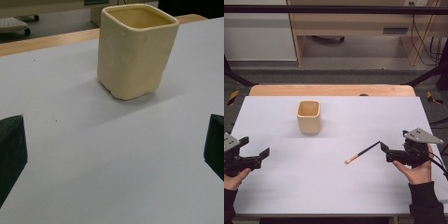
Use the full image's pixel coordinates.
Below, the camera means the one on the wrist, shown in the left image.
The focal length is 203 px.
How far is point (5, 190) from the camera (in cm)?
7.6
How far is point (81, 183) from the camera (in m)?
0.21
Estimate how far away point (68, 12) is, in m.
2.23
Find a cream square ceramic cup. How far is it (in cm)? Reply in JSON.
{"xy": [136, 50], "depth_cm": 23.7}
